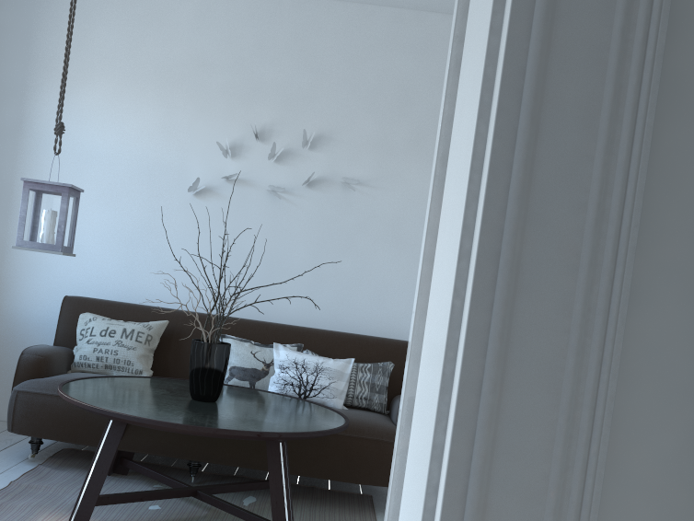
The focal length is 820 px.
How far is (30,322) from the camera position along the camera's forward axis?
4.91 m

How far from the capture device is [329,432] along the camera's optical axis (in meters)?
3.31

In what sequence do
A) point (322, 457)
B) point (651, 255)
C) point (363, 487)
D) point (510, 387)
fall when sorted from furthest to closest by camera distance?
point (363, 487)
point (322, 457)
point (651, 255)
point (510, 387)

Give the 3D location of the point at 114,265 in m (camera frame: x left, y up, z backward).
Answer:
(1.42, -0.03, -4.93)

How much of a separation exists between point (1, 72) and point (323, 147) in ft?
6.67

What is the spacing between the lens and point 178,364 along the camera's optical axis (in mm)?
4624

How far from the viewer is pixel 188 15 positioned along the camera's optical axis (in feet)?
16.4

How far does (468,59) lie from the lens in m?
1.12

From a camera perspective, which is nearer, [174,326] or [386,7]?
[174,326]

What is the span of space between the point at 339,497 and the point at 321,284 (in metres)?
1.32

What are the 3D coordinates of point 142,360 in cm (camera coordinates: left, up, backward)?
(113, -55, -444)

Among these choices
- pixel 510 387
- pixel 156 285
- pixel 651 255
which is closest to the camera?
pixel 510 387

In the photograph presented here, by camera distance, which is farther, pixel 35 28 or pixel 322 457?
pixel 35 28

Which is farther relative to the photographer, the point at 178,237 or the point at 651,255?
the point at 178,237

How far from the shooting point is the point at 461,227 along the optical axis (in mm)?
977

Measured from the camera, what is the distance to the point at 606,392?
0.93 m

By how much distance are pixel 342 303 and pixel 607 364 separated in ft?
13.3

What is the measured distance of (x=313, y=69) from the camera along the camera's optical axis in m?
5.00

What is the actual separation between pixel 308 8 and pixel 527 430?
4.45 m

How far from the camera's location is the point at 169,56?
498 centimetres

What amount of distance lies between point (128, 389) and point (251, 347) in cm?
96

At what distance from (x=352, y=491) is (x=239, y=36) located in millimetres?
2769

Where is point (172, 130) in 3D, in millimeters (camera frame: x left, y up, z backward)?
(1065, 794, -4967)
